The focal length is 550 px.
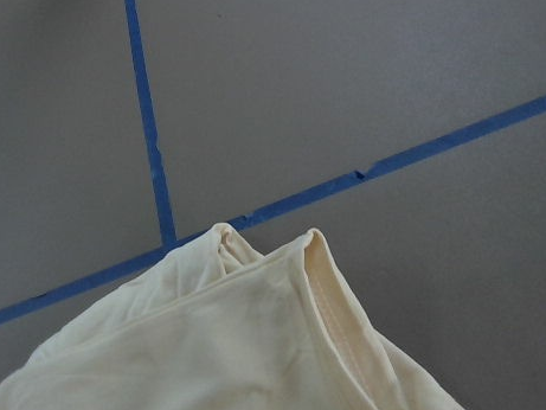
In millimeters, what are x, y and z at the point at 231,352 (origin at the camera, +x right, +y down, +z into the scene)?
(-18, 64, 243)

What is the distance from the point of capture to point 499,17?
0.35m

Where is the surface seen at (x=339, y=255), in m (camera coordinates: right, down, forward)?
(0.037, 0.028, 0.308)

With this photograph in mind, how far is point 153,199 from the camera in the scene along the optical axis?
1.215 ft

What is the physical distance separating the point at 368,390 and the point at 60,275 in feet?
0.74

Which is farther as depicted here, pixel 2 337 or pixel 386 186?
pixel 2 337

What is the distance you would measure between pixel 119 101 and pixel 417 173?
23.9 cm

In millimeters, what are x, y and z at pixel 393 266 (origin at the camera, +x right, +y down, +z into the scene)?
(65, 33, 298)

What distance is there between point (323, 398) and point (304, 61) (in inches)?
9.35

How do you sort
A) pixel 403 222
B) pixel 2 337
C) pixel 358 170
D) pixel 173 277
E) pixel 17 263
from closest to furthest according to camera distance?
pixel 173 277 < pixel 403 222 < pixel 358 170 < pixel 2 337 < pixel 17 263

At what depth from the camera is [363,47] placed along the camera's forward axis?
37.2 cm

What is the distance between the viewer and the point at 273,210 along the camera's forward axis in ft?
1.10

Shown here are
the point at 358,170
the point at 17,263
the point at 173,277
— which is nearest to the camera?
the point at 173,277

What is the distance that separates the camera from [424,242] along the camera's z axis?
0.30m

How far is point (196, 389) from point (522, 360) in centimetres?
15.1

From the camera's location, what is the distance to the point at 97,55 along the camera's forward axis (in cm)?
45.8

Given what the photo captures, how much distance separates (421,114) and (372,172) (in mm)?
48

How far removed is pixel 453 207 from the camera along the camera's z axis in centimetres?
30.2

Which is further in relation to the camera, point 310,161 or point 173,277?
point 310,161

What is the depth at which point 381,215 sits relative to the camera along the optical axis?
1.026ft

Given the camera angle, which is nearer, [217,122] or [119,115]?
[217,122]

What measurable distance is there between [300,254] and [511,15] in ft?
0.73

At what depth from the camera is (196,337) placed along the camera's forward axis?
250 mm
